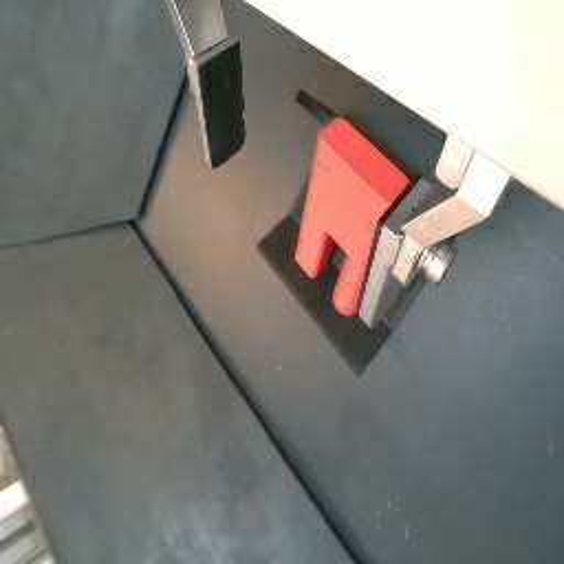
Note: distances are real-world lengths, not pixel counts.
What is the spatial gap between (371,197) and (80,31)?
0.325 meters

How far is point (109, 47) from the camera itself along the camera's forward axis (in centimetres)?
34.9

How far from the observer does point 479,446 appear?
0.258 m

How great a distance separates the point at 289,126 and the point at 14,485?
0.419 metres

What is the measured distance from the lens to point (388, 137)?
0.271 m

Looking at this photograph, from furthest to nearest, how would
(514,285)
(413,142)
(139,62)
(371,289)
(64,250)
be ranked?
(64,250) → (139,62) → (413,142) → (514,285) → (371,289)

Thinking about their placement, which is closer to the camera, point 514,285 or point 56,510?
point 514,285

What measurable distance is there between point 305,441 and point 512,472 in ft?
0.559

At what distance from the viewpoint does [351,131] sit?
0.217m

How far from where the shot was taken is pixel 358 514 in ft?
1.036

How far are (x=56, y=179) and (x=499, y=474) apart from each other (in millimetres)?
491

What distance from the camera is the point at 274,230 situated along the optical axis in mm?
308

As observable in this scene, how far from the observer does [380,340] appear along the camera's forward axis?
0.898 feet

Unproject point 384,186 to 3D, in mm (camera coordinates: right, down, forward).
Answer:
(63, -42, 200)

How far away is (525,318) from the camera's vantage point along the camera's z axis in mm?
235

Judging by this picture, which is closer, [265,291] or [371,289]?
[371,289]

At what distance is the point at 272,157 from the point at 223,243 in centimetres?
8.8

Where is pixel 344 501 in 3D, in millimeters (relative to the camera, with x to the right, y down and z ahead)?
(65, 155, 322)

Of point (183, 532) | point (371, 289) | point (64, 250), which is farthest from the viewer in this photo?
point (64, 250)

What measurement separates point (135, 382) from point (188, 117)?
0.224m

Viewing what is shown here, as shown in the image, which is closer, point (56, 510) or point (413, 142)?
point (413, 142)

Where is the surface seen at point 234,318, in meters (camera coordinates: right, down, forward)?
(-0.044, 0.029, 0.371)

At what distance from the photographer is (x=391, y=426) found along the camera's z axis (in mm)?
292
